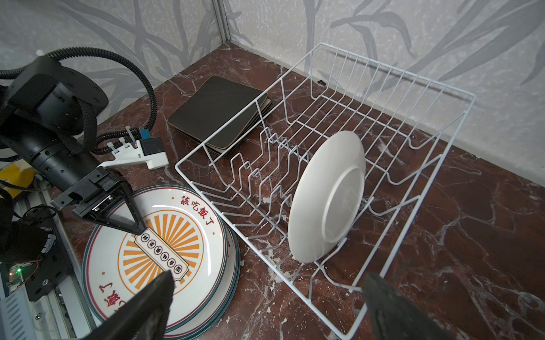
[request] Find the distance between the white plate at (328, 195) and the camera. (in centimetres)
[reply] 24.2
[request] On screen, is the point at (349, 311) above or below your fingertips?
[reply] below
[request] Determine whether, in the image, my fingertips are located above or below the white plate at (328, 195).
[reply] below
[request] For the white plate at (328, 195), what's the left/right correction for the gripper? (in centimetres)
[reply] 8.2 to the right
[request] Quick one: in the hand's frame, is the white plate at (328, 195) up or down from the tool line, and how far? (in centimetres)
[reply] 4.7 down
